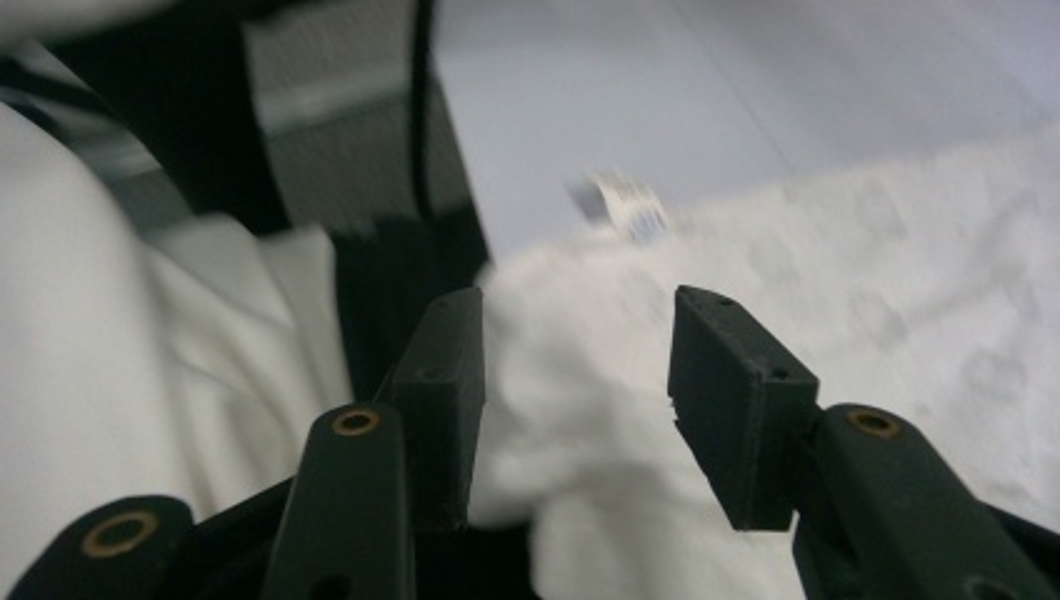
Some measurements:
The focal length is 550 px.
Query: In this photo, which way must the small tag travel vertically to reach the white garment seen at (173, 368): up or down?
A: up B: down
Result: B
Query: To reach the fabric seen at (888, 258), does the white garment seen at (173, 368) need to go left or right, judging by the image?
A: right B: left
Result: A
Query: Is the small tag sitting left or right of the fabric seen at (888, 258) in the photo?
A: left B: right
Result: A
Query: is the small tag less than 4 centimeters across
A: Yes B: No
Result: A
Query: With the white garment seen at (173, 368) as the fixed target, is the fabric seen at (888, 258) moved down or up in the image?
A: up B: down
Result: B
